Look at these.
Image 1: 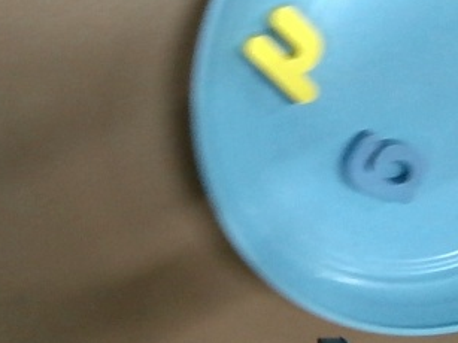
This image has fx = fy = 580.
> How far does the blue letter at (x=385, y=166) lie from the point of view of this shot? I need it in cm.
23.5
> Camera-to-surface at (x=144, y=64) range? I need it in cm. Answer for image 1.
21.5
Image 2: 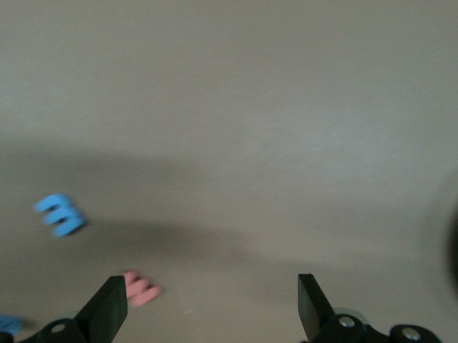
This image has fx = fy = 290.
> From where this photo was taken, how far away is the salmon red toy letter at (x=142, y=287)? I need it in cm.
27.0
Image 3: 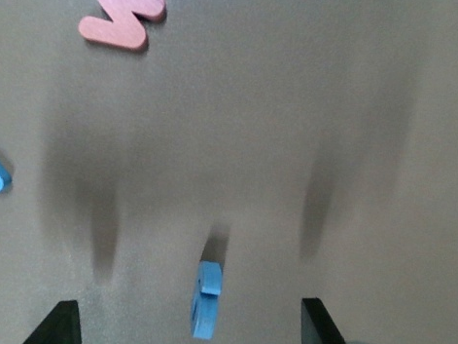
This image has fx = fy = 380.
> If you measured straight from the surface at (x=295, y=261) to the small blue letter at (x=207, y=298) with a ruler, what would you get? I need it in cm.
4.9
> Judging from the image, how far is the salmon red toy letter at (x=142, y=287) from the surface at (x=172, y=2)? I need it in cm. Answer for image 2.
26.3
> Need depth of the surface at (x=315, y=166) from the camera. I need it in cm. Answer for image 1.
23.7
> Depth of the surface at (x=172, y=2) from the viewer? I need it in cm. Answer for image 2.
26.4
